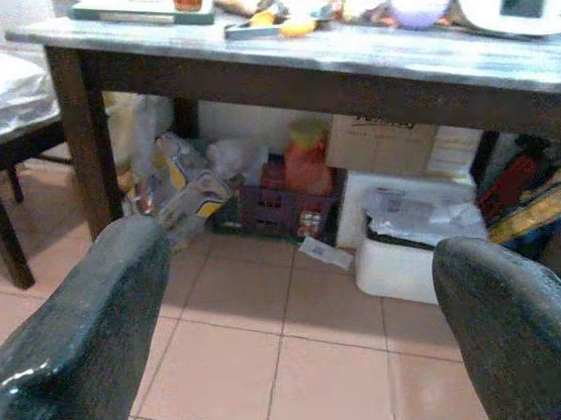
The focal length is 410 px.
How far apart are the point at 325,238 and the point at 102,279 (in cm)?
131.0

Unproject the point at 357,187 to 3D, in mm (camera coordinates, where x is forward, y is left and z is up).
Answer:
(1230, -227, 67)

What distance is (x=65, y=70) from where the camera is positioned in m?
0.73

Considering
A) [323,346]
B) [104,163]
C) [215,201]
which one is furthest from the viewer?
[215,201]

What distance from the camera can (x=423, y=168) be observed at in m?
1.21

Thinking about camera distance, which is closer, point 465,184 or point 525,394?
point 525,394

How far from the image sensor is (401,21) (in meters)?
0.95

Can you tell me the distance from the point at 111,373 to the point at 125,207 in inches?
50.38

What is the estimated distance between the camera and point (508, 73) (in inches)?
25.56

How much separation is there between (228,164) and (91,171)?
0.50m

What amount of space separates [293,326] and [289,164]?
0.50 metres

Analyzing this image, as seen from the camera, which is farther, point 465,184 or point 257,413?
point 465,184

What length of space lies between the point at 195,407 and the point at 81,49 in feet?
2.44

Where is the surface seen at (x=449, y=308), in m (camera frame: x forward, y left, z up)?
(0.096, -0.039, -0.023)

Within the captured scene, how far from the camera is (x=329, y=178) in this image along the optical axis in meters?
1.28

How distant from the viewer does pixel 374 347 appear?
1042 millimetres

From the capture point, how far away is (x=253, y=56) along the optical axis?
0.66 metres

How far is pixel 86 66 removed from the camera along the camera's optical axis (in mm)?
740

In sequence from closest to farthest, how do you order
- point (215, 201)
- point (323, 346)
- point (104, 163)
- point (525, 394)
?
point (525, 394) → point (104, 163) → point (323, 346) → point (215, 201)

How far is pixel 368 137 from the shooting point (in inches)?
46.19

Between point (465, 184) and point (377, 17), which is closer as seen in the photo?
point (377, 17)

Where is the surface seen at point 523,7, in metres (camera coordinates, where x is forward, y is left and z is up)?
(0.925, -0.536, 0.448)

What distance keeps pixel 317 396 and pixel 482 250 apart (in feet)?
3.06
